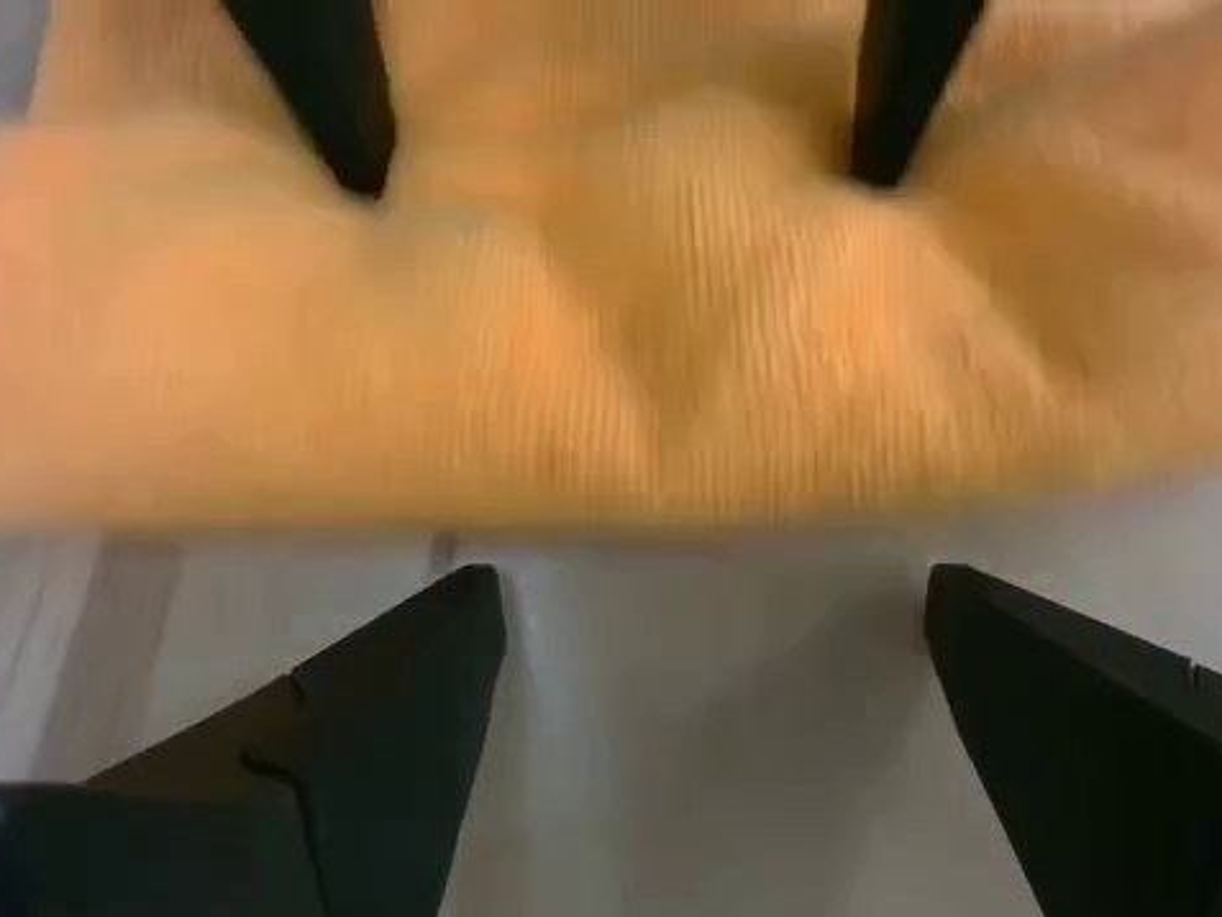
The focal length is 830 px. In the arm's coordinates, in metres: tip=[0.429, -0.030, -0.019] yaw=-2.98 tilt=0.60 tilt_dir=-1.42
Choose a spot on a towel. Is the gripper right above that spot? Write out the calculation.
Towel: pixel (636, 331)
Spot straight below the gripper: (740, 605)
Gap right in the image ≈ -0.014 m
Gap up in the image ≈ 0.033 m
Image right, in the arm's axes = (cos(yaw), sin(yaw)) = (cos(-2.98), sin(-2.98)) = (-0.987, -0.161)
Image up, in the arm's axes = (-sin(yaw), cos(yaw)) = (0.161, -0.987)
Move = gap right · image right + gap up · image up = -0.014 · (-0.987, -0.161) + 0.033 · (0.161, -0.987) = (0.019, -0.030) m
New position = tip + move = (0.429, -0.030) + (0.019, -0.030) = (0.448, -0.060) m
Length of the move = √(0.019² + (-0.030)²) = 0.036 m
Lined up (within 0.02 m)? 0.036 ≥ 0.02, so no
